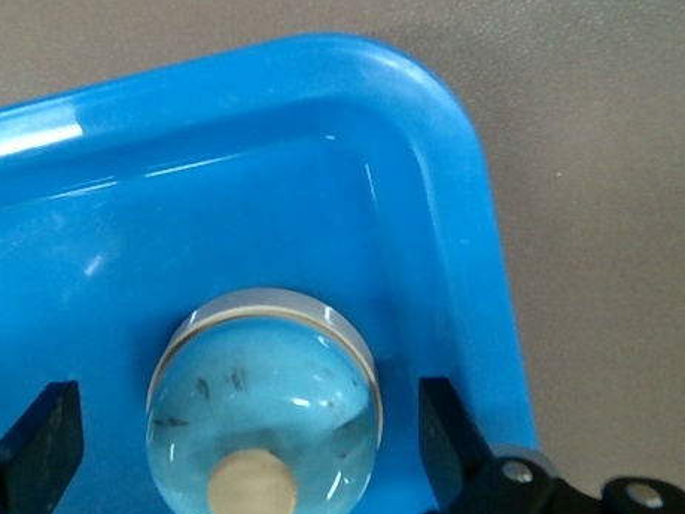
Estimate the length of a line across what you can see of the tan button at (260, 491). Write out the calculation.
Actual span ≈ 1.9 cm
Edge pixels: (209, 491), (297, 491)
Span in the image = 297 − 209 = 88 px
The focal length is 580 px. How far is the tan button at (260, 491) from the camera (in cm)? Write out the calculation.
Depth = focal length × actual span ÷ span in the image = 580 × 1.9 ÷ 88 = 12.5 cm
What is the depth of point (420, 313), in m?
0.148
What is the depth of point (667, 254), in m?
0.158
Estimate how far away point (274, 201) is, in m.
0.157
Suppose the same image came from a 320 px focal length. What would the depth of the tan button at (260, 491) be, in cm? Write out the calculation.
Depth = focal length × actual span ÷ span in the image = 320 × 1.9 ÷ 88 = 6.9 cm
